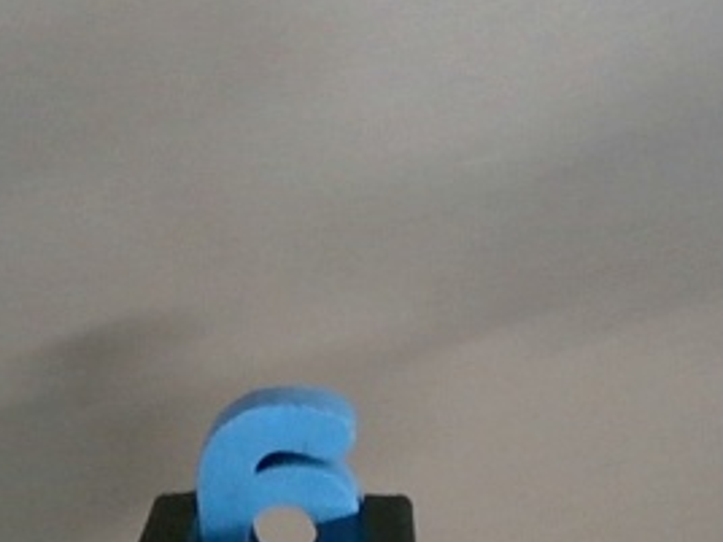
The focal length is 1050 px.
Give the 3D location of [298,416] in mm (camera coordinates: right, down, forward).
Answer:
(-9, 20, 152)

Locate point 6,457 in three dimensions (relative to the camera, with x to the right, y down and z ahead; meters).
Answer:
(-0.078, 0.040, 0.232)

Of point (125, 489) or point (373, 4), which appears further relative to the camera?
point (125, 489)

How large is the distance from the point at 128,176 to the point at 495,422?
0.331 ft

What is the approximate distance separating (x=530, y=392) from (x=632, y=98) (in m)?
0.071

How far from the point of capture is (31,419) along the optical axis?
0.230m

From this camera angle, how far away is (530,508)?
0.256 metres

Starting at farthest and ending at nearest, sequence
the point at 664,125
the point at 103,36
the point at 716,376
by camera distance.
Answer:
1. the point at 716,376
2. the point at 664,125
3. the point at 103,36

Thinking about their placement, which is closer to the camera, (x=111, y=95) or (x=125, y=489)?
(x=111, y=95)

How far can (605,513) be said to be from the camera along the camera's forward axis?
25.9 cm

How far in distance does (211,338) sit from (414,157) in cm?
5.9

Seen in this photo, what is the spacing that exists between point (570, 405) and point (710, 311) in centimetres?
3.9

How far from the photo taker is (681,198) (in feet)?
0.772

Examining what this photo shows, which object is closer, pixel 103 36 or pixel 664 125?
pixel 103 36

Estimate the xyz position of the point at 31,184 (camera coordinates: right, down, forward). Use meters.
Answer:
(-0.068, -0.018, 0.214)

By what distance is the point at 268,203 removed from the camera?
8.75 inches

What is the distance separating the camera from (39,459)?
0.234m

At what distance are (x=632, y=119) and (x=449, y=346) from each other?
0.065 meters

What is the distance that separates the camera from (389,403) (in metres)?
0.241

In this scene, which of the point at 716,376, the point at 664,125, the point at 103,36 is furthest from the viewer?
the point at 716,376

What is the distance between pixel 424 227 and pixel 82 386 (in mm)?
82

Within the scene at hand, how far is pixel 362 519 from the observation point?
15.4 cm

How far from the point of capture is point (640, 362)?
24.7 cm
